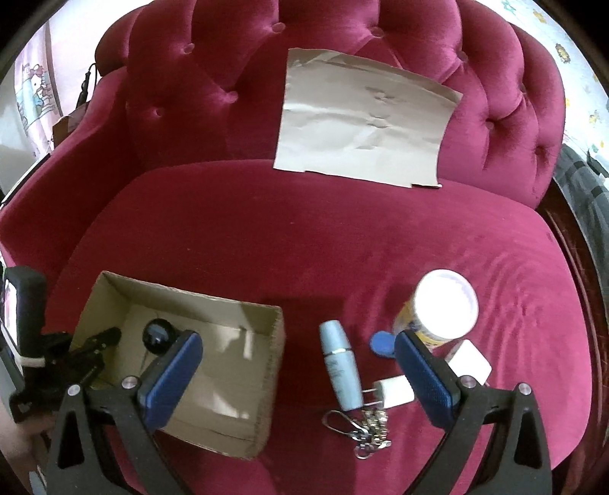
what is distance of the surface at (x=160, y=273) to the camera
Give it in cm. 27.5 cm
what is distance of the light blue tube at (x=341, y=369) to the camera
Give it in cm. 19.3 cm
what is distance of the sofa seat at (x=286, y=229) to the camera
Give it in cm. 31.4 cm
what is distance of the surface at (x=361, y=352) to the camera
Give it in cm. 22.1 cm
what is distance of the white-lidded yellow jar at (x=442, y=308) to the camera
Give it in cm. 16.4 cm
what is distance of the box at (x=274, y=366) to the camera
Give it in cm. 16.2 cm
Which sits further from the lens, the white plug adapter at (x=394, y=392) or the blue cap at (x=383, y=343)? the blue cap
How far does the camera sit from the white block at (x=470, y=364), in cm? 17.8 cm
